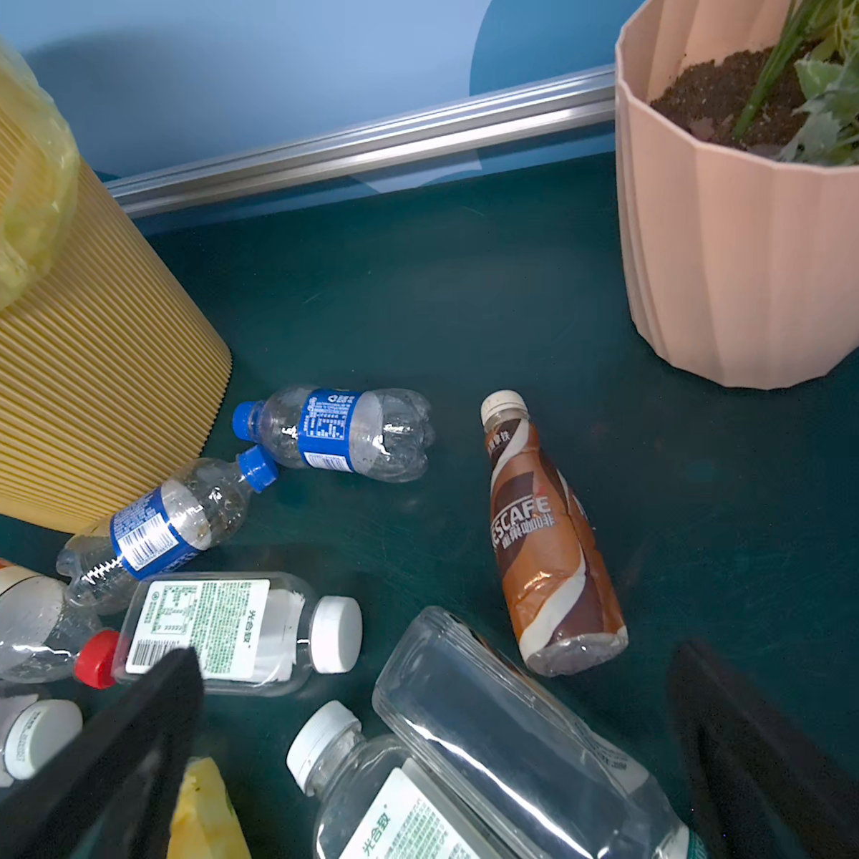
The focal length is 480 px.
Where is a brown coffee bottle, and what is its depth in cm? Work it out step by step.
Location: (545, 535)
Edge pixels: (493, 545), (586, 516)
Apparent size = sqrt((586 - 493)^2 + (545 - 516)^2) = 97 px
True size: about 5.4 cm
Distance = focal length * true size / apparent size = 480 * 5.4 / 97 = 26.7 cm
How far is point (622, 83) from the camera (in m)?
0.23
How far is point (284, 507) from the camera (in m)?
0.38
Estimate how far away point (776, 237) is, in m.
0.21
